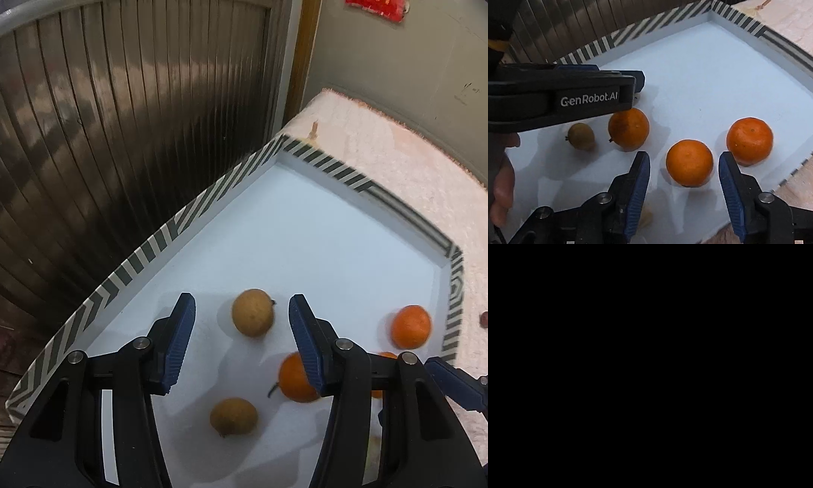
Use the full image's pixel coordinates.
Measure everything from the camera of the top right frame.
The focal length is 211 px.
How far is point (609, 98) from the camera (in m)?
0.099
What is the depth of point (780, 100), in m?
0.182
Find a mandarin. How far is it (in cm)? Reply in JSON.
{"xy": [690, 163], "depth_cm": 12.9}
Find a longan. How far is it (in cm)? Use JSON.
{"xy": [581, 136], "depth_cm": 15.8}
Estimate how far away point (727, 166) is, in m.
0.103
